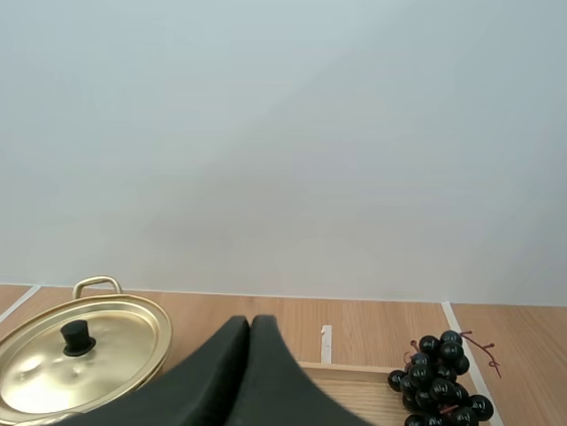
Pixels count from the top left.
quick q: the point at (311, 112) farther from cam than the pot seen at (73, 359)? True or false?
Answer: true
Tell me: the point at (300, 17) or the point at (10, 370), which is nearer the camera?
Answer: the point at (10, 370)
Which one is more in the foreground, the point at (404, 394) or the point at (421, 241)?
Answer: the point at (404, 394)
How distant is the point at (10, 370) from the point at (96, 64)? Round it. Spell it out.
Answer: thirteen inches
